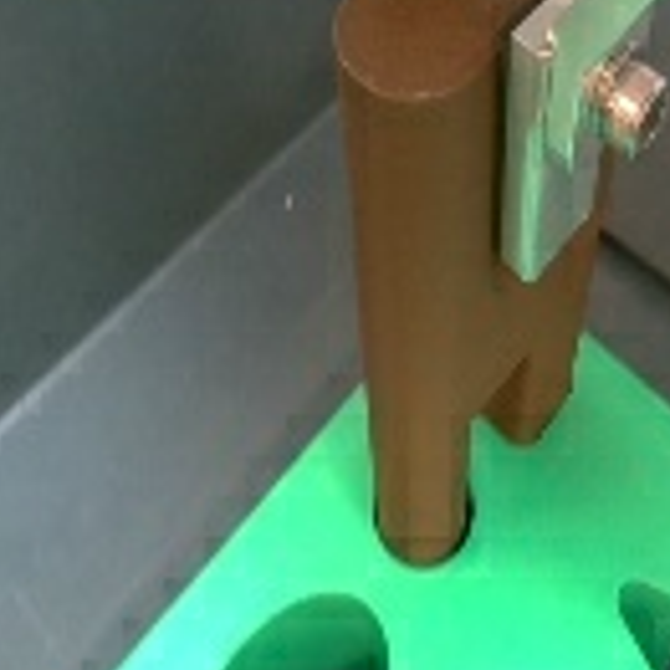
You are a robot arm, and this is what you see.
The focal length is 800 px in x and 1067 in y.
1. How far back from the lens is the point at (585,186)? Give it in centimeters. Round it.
13 cm.
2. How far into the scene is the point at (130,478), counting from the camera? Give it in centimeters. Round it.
29 cm.
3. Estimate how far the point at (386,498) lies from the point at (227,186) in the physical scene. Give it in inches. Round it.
7 in.
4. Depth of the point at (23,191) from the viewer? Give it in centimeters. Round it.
29 cm.
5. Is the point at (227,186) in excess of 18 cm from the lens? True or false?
True.
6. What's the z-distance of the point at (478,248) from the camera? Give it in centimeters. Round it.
13 cm.
